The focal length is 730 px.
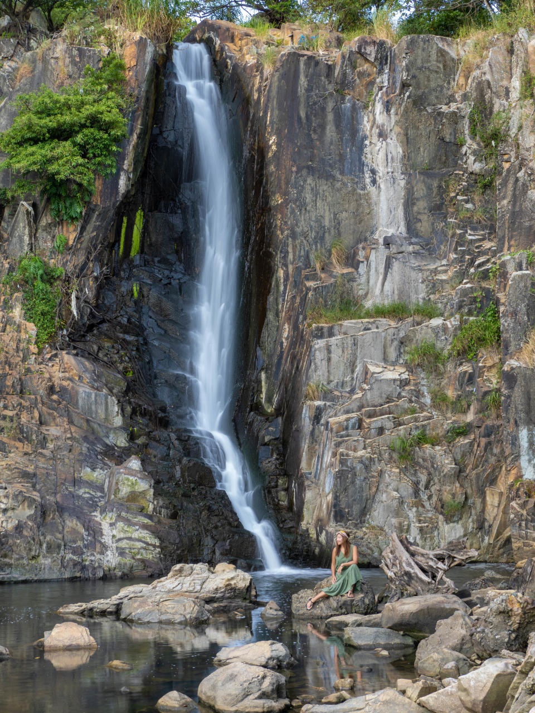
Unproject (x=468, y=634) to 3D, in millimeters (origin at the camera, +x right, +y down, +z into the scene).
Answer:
(2520, 3482, 9133)

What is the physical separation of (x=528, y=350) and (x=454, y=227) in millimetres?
6908

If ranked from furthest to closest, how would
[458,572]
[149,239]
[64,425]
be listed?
1. [149,239]
2. [64,425]
3. [458,572]

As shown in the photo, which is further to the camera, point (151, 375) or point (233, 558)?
point (151, 375)

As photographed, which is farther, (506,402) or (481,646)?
(506,402)

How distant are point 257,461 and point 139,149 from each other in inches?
428

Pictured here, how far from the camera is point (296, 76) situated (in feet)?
76.5

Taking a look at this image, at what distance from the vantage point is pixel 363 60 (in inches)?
920

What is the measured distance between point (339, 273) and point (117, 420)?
25.6 ft

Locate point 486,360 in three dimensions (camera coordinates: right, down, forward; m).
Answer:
(5.54, 0.09, 18.44)

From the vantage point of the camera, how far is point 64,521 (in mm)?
16797

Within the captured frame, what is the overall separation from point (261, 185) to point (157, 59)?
585 centimetres

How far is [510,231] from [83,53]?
14.6 m

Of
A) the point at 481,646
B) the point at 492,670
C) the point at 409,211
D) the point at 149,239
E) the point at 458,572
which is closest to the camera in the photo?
the point at 492,670

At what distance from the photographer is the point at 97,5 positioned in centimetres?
2653

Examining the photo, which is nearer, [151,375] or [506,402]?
[506,402]

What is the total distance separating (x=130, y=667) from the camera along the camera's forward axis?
8.95m

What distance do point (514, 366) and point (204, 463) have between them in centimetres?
856

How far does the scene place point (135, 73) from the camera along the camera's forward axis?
23.5m

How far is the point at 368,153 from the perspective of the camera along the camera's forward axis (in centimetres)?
2312

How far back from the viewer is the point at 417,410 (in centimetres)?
1866

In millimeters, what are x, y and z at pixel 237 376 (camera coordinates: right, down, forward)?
(-957, 653, 23422)

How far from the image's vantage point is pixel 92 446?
728 inches
